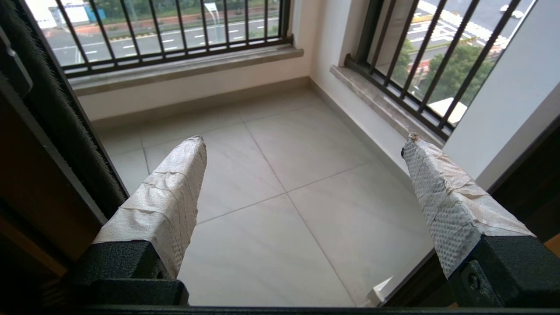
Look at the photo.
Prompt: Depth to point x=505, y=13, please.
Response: Depth: 101.0 cm.

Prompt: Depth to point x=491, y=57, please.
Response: Depth: 109.7 cm.

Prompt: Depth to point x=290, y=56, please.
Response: Depth: 184.3 cm.

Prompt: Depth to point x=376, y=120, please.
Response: Depth: 154.8 cm.

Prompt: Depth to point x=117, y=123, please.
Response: Depth: 161.2 cm.

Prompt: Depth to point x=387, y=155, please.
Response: Depth: 154.1 cm.

